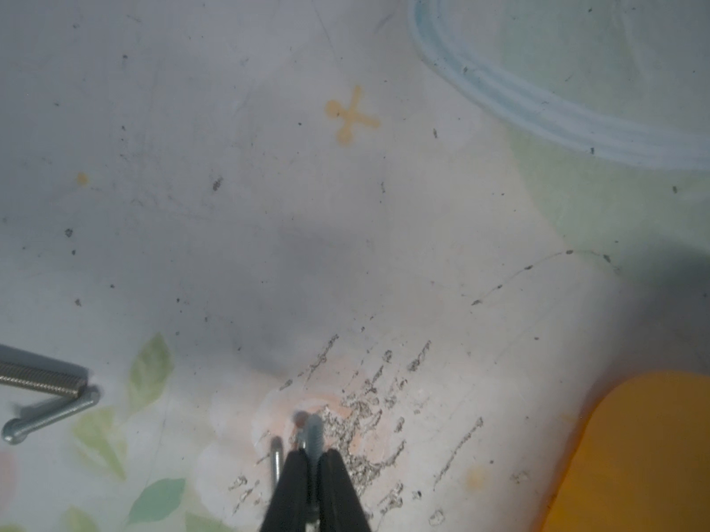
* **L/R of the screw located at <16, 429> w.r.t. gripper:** left
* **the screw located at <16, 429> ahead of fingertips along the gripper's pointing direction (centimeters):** 1.7
